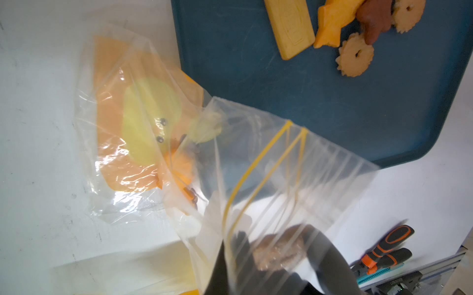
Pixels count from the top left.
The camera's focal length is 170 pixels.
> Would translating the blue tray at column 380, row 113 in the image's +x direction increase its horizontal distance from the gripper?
yes
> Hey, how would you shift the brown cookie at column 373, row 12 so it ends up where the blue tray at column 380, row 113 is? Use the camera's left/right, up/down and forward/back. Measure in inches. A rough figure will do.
2 to the right / 3 down / 2 forward
